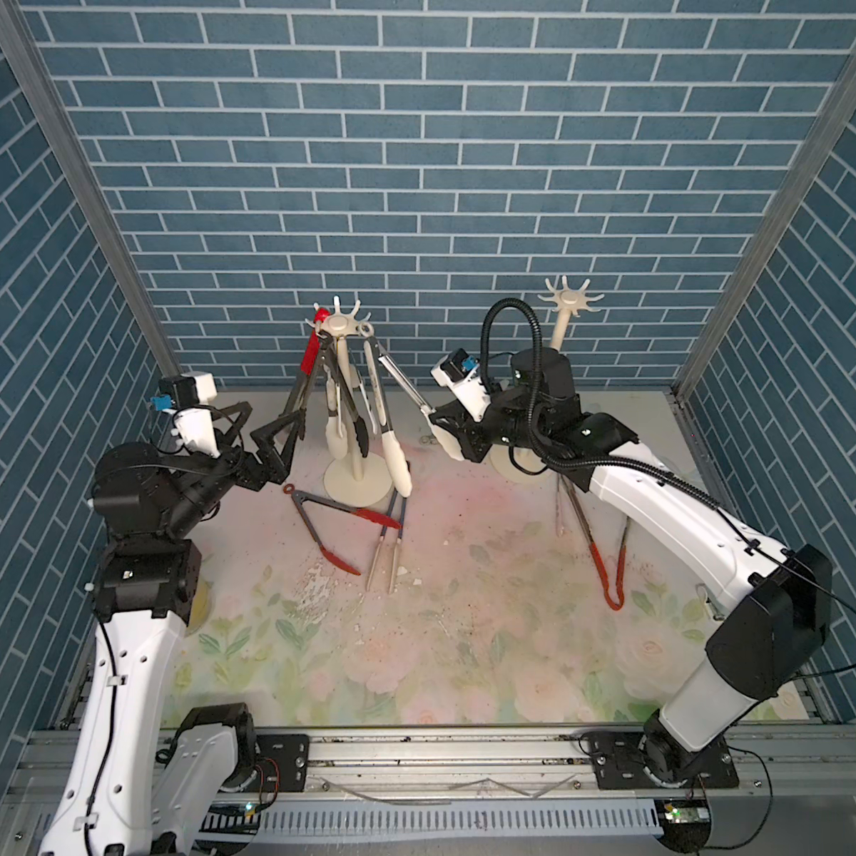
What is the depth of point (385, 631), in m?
0.876
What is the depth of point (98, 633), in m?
0.461
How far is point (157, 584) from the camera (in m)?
0.488
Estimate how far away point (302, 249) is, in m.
0.996
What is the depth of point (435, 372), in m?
0.679
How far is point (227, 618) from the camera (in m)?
0.889
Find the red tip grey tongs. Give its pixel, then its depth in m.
(378, 518), 1.002 m
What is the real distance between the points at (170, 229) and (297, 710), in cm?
85.6
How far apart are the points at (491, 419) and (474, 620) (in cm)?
39.1
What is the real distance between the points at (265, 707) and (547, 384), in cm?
64.3
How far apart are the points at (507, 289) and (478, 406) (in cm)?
47.0
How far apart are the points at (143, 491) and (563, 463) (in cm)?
42.3
